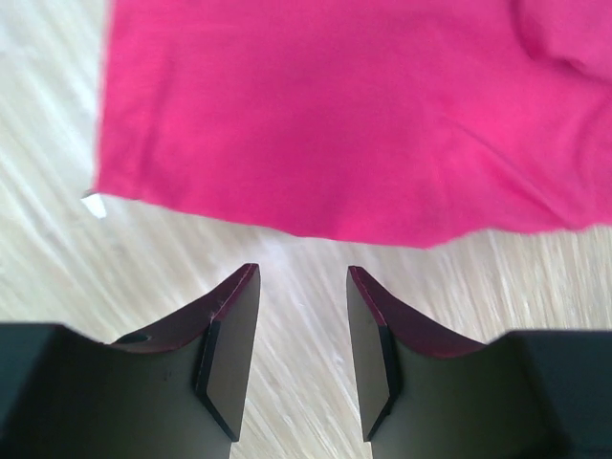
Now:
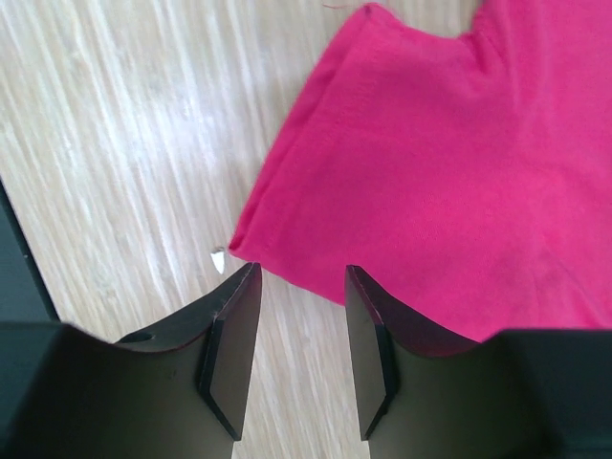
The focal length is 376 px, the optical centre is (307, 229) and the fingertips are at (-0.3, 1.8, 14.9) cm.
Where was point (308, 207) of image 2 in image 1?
[165, 125]
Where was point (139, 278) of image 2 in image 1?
[19, 240]
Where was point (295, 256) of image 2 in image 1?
[169, 181]
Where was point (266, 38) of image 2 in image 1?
out of view
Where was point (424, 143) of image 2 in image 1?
[267, 22]
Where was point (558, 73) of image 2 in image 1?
out of view
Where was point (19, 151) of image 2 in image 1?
out of view
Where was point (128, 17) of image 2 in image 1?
out of view
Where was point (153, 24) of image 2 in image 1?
out of view
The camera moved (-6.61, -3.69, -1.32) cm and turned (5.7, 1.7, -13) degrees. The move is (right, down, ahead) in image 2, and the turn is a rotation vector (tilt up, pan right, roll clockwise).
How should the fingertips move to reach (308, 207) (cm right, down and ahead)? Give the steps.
In image 1: (165, 125)
Lens distortion: small
Without the rotation = (165, 125) rotated by (-5.7, -1.7, 13) degrees = (179, 133)
Disparity in x = 179 − 308 = -129 px
Pixels from centre = 179 − 307 = -128 px
Depth = (focal length × move right − pixels from centre × move ahead) ÷ disparity = (376 × (-6.61) − (-128) × (-1.32)) ÷ (-129) = (-2485.36 − 168.96) ÷ (-129) = -2654.32 ÷ (-129) = 20.6 cm
Right of the camera = (x − centre x) × depth ÷ focal length = (308 − 307) × 20.6 ÷ 376 = 0.1 cm
Down from the camera = (y − centre y) × depth ÷ focal length = (207 − 229) × 20.6 ÷ 376 = -1.2 cm
From the fingertips = (right, down, depth) − fingertips = (0.1, -1.2, 20.6) − (-0.3, 1.8, 14.9) = (0.4, -3.0, 5.7) cm
Would the fingertips close on that exact spot? no
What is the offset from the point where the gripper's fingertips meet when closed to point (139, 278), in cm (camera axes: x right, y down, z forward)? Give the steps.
In image 1: (19, 240)
Lens distortion: small
Without the rotation = (19, 240) rotated by (-5.7, -1.7, 13) degrees = (2, 210)
Disparity in x = 2 − 139 = -137 px
Pixels from centre = 2 − 307 = -305 px
Depth = (focal length × move right − pixels from centre × move ahead) ÷ disparity = (376 × (-6.61) − (-305) × (-1.32)) ÷ (-137) = (-2485.36 − 402.6) ÷ (-137) = -2887.96 ÷ (-137) = 21.1 cm
Right of the camera = (x − centre x) × depth ÷ focal length = (139 − 307) × 21.1 ÷ 376 = -9.4 cm
Down from the camera = (y − centre y) × depth ÷ focal length = (278 − 229) × 21.1 ÷ 376 = 2.7 cm
From the fingertips = (right, down, depth) − fingertips = (-9.4, 2.7, 21.1) − (-0.3, 1.8, 14.9) = (-9.1, 0.9, 6.2) cm
Would the fingertips close on that exact spot? no
